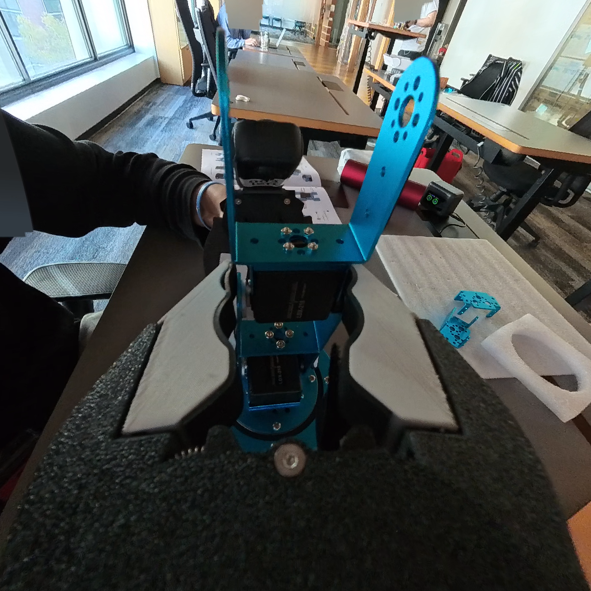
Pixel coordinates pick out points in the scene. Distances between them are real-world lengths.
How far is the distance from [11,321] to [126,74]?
3.979 metres

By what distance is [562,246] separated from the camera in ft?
7.385

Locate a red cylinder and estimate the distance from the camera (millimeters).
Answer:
(355, 175), 657 millimeters

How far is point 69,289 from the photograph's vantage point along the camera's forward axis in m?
0.497

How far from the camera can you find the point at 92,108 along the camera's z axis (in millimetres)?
2368

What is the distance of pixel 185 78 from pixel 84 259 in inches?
157.44

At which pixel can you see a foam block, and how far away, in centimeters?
(545, 376), 37.8 centimeters

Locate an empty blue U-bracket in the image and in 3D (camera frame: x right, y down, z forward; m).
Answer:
(406,133), at (0.036, -0.053, 0.087)

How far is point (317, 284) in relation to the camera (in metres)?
0.122

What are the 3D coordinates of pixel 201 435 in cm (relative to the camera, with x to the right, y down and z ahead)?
(-2.3, 3.4, 6.7)

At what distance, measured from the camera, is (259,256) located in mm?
109

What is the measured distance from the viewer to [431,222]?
629 millimetres

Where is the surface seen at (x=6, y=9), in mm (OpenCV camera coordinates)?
(-2056, -2035, 1821)

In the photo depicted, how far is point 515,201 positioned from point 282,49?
2973 millimetres

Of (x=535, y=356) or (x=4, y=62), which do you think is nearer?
(x=535, y=356)

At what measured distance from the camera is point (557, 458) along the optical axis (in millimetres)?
304

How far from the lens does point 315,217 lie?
1.860 ft

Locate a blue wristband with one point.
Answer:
[198,204]

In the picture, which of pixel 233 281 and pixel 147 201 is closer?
pixel 233 281

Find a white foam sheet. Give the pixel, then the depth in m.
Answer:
(458, 272), 0.502 m

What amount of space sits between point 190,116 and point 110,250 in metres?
2.513

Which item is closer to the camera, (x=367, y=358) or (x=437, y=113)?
(x=367, y=358)
